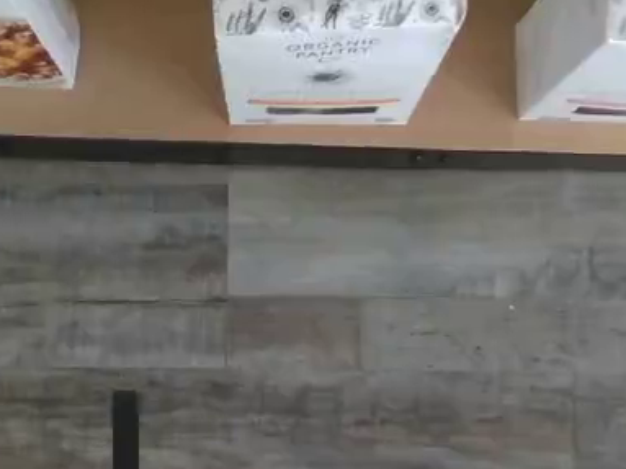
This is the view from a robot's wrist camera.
In this photo, of the point at x=304, y=105 and the point at x=610, y=36, the one closer to the camera is the point at x=610, y=36.
The distance between the lens and the point at x=592, y=340 is 0.717m.
Of the point at x=265, y=224 and the point at x=347, y=26, the camera is closer to the point at x=347, y=26.
The camera is separated from the point at x=223, y=286 by 0.714m.
